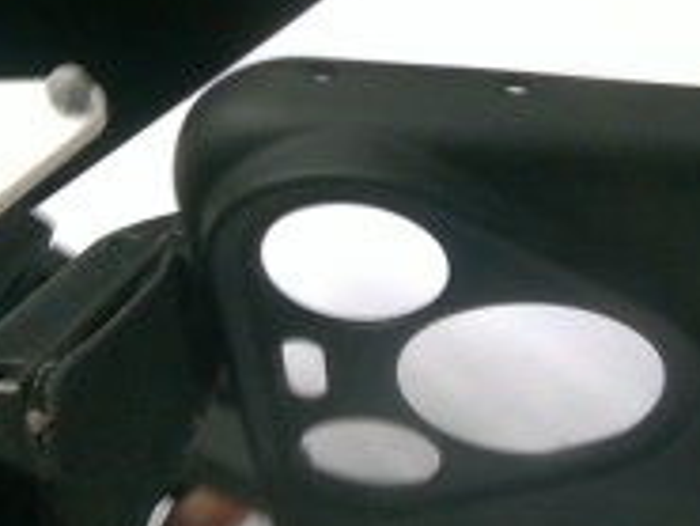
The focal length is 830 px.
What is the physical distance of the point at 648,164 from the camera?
0.07 m

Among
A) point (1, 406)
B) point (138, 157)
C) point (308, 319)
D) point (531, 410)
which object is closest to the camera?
point (1, 406)

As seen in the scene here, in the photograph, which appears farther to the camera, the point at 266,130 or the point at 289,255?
the point at 289,255

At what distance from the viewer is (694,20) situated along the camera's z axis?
403 millimetres

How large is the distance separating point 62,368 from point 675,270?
0.05 m

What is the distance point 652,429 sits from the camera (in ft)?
0.29

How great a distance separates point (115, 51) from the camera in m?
1.01

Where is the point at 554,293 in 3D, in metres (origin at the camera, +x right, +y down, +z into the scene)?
(0.020, 0.003, 0.077)

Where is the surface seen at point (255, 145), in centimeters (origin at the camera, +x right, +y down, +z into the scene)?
(-0.8, -1.1, 7.5)

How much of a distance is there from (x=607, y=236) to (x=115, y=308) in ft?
0.15

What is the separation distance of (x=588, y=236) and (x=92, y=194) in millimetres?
473

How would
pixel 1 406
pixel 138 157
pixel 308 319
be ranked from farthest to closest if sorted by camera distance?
pixel 138 157 → pixel 308 319 → pixel 1 406

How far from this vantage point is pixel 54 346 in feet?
0.23

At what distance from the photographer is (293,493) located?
108 mm

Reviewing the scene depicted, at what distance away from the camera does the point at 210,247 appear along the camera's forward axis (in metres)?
0.08

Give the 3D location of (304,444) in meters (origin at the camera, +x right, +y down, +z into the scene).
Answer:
(-0.005, 0.021, 0.100)

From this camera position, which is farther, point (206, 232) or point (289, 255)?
point (289, 255)

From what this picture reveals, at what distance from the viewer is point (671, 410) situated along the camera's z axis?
86 mm

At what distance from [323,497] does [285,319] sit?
0.104 feet

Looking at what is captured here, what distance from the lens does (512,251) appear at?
0.07 metres

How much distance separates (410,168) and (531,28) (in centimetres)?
41.5

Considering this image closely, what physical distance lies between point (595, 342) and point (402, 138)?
25.3cm

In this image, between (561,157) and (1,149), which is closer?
(561,157)
